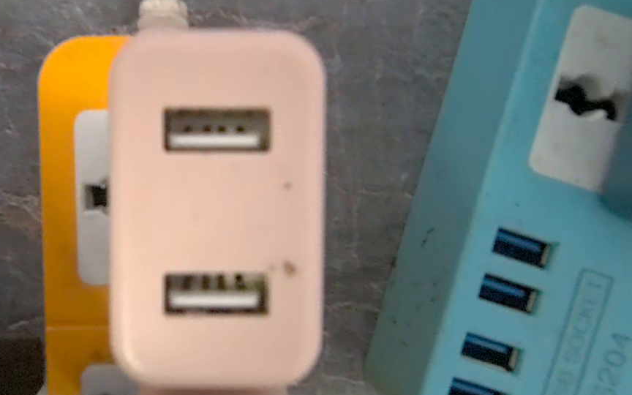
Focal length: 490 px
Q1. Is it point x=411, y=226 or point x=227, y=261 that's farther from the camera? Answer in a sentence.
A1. Of point x=411, y=226 and point x=227, y=261, the one farther from the camera is point x=411, y=226.

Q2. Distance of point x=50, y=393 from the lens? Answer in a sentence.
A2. The camera sees point x=50, y=393 at a depth of 9.4 cm.

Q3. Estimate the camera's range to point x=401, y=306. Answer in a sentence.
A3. Point x=401, y=306 is at a depth of 13.1 cm.

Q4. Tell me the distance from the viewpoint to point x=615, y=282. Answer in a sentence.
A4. The camera is separated from point x=615, y=282 by 12.1 cm.

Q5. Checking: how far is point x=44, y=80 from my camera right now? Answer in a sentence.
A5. The estimated depth of point x=44, y=80 from the camera is 9.2 cm.

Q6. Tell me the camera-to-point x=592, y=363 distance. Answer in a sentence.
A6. The range from the camera to point x=592, y=363 is 12.0 cm.

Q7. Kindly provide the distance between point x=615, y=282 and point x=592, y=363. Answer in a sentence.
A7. Point x=615, y=282 and point x=592, y=363 sit about 1.7 cm from each other.

